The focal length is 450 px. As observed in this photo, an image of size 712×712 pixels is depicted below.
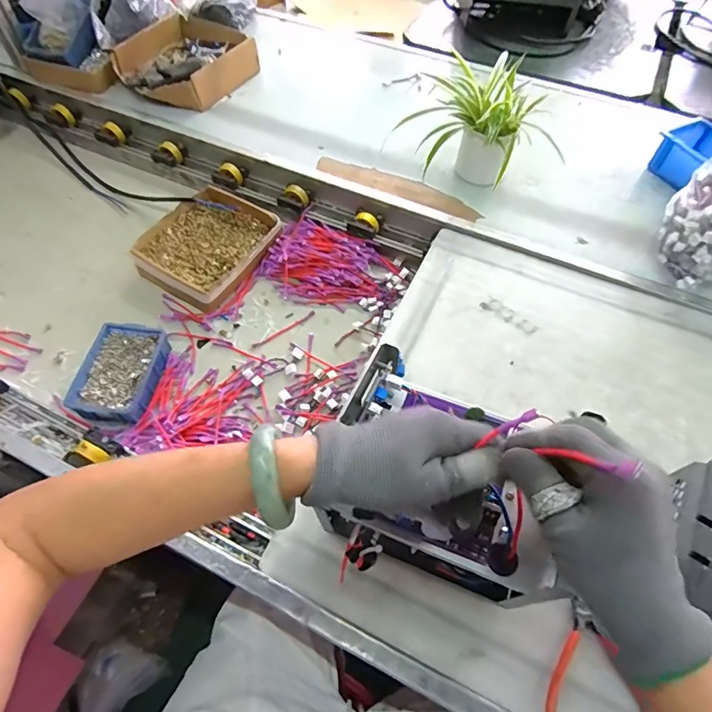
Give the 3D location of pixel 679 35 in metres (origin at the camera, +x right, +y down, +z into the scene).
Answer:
(0.816, -0.809, 1.146)

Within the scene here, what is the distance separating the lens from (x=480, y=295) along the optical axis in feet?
2.319

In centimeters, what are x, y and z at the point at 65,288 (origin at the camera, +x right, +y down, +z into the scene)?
(-52.2, -12.0, 81.5)

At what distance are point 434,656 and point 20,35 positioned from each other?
4.568 ft

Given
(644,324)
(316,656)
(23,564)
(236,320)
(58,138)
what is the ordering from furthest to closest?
(58,138) → (236,320) → (644,324) → (316,656) → (23,564)

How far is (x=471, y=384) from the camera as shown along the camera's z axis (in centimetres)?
62.1

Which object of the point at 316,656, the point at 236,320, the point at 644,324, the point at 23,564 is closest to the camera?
the point at 23,564

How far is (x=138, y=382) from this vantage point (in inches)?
26.77

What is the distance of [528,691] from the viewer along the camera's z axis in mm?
443

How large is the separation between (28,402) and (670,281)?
989 millimetres

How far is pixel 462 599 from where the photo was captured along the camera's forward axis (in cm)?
47.6

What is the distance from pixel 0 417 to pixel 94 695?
2.569 ft

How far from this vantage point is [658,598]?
0.232 m

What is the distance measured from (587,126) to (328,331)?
0.700 m

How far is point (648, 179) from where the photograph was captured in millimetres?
849

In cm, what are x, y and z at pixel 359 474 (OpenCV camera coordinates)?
(0.2, 7.4, 28.3)

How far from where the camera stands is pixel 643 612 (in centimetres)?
23.3

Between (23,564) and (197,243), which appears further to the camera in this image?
(197,243)

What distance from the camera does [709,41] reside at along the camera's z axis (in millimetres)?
1126

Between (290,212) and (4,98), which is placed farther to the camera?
(4,98)

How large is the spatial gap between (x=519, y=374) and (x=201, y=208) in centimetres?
64.6

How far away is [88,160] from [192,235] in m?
0.455

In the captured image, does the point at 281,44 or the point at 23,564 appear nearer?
the point at 23,564
